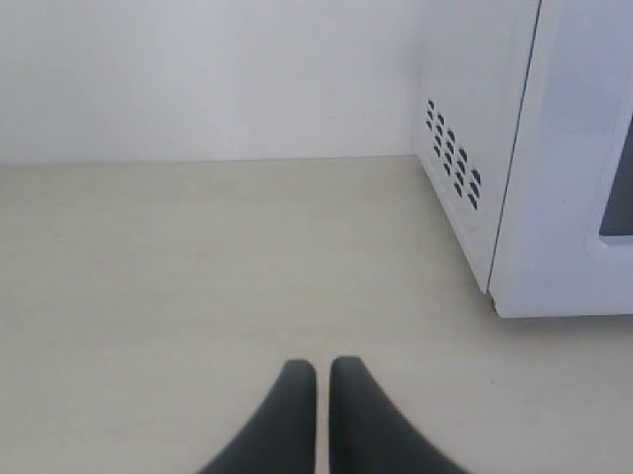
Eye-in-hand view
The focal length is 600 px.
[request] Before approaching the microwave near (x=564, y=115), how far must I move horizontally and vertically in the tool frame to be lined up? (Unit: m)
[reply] right: 0.129 m / up: 0.033 m
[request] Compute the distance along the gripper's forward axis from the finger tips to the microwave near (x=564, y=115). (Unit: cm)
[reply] 23.4 cm
